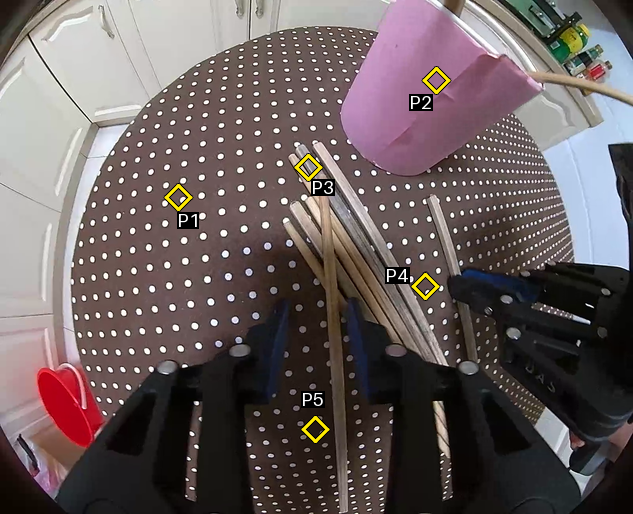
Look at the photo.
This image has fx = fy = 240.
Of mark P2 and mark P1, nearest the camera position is mark P2.
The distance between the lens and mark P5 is 115 mm.
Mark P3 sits 135 mm from the camera.
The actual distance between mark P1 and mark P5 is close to 157 mm.
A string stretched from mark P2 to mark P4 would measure 116 mm.
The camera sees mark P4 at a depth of 141 mm.
